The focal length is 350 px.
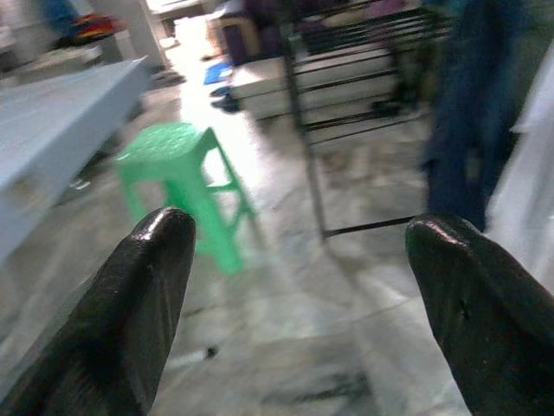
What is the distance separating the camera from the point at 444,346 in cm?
8.2

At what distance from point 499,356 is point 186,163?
2.944 feet

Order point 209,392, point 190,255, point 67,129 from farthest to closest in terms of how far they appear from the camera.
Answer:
point 209,392
point 67,129
point 190,255

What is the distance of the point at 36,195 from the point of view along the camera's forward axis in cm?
30.2

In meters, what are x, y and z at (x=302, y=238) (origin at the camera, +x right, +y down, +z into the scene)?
(0.069, 0.100, 1.141)

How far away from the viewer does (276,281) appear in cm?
102.6

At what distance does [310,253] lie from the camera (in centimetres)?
108.4

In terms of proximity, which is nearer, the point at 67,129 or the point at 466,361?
the point at 466,361

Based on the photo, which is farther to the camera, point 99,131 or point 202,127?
point 202,127

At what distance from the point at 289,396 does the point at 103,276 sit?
2.767 feet

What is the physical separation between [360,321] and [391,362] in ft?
0.39

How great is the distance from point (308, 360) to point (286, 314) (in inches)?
5.39

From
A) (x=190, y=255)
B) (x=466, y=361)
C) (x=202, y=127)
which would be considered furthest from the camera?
(x=202, y=127)

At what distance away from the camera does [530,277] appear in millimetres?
67

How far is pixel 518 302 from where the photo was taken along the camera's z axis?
6.1 centimetres

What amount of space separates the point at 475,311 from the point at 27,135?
422 millimetres

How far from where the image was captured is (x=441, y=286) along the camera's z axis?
0.08 metres

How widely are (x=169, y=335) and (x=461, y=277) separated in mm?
67

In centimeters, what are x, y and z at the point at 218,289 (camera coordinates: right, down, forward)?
(-18.8, 24.3, 104.9)

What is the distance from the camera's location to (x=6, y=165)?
29.9cm

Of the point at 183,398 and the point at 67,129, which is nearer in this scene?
the point at 67,129

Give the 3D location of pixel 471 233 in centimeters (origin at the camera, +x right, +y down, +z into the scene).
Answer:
(4.4, 0.6, 8.0)

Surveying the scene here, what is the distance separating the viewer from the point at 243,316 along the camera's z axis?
958 mm
